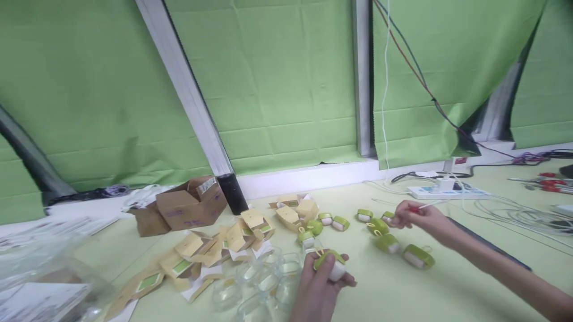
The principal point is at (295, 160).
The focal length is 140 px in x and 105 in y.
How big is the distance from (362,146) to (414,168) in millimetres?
346

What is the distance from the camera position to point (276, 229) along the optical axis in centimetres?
48.1

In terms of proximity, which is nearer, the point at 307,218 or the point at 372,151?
the point at 307,218

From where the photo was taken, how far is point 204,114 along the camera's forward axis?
615 mm

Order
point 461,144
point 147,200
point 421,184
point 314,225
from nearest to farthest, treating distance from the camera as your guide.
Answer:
point 314,225, point 147,200, point 421,184, point 461,144

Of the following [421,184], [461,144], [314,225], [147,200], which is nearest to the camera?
[314,225]

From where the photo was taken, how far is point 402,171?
77.0 cm

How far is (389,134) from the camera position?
770 mm

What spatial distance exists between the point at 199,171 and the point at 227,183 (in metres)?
0.328

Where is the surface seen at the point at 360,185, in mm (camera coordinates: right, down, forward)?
(323, 167, 707)

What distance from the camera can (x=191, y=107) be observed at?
0.604 meters

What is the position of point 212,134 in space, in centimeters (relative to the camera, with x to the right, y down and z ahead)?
(-37.5, -15.0, 65.2)

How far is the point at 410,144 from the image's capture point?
77.1cm

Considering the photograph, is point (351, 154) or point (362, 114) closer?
point (362, 114)

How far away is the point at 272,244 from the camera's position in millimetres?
422

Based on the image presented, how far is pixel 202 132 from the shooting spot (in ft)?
2.118

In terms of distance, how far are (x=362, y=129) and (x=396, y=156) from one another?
0.275m

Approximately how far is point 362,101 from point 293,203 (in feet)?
2.271

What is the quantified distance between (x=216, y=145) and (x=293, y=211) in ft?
1.701

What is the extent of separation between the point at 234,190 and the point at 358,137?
68.0 centimetres

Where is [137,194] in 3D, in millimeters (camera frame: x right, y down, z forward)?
(-604, 178, 549)

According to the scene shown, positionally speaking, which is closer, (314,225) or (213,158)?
(314,225)

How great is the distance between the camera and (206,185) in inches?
21.72
